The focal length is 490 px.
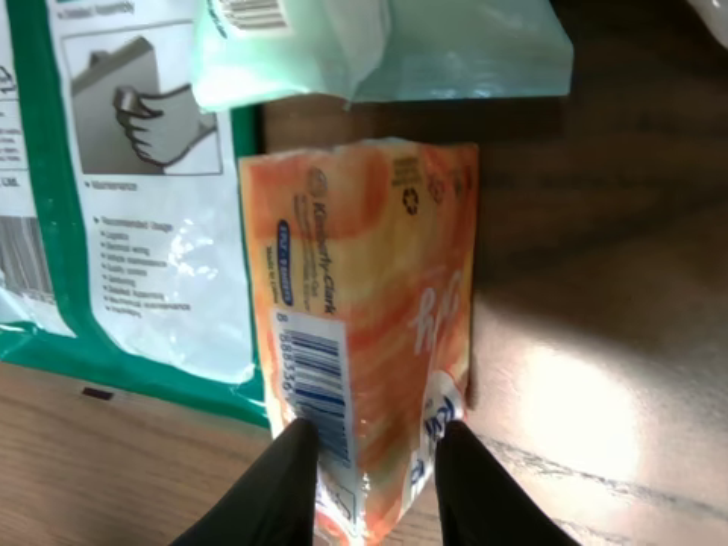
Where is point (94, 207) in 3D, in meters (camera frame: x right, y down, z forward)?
(-0.082, -0.020, 0.151)

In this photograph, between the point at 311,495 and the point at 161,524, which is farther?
the point at 161,524

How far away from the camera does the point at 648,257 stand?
10.2 centimetres

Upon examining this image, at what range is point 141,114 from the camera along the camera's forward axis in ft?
0.438

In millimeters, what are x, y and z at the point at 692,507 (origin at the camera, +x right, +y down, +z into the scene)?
(76, 54, 112)

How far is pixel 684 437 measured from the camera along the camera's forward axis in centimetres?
10.8

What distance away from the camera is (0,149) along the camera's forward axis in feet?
0.535

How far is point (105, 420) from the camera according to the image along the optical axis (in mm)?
211

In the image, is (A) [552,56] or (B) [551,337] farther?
(B) [551,337]

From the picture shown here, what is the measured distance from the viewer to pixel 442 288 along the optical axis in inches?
4.01

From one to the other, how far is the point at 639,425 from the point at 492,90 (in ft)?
0.271

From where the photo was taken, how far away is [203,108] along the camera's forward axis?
0.396ft

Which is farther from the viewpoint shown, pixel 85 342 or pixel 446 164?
pixel 85 342

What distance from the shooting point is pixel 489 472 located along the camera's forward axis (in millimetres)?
70

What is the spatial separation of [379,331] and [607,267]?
0.057 metres

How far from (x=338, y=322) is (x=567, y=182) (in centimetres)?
6.1

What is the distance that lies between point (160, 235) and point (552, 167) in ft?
0.351
